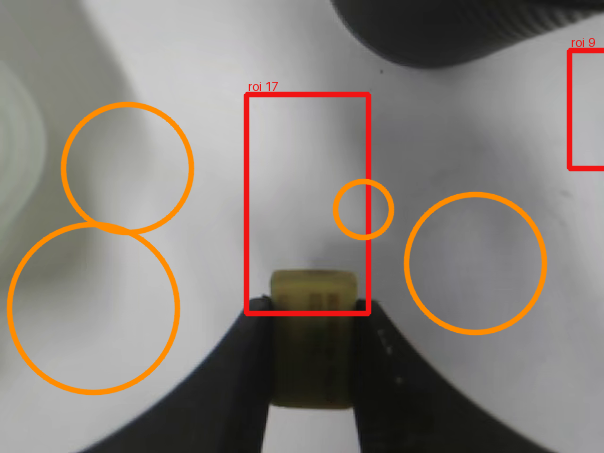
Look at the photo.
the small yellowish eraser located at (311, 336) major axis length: 1.3 inches
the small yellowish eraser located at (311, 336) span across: 0.7 inches
